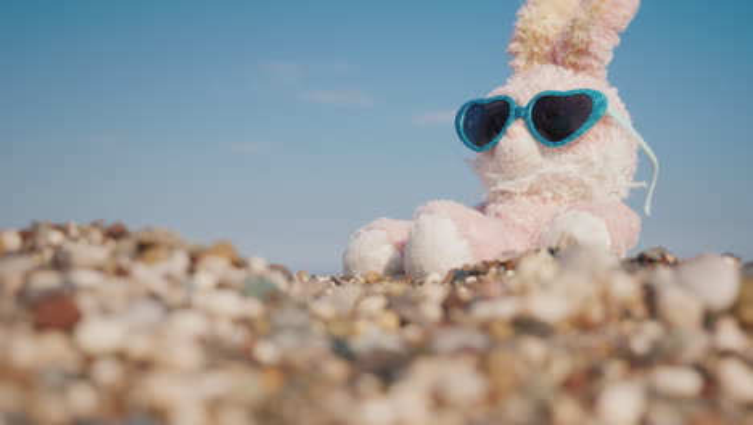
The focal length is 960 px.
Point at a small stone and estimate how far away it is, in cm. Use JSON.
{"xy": [711, 280], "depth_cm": 49.7}
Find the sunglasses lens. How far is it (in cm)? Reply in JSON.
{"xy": [560, 116], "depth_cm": 77.5}
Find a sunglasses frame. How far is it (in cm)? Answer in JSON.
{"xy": [528, 118], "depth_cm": 77.6}
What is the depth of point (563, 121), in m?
0.775
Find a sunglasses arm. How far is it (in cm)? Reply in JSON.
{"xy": [647, 153], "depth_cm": 80.4}
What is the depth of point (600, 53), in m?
0.798
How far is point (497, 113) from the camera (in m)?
0.797
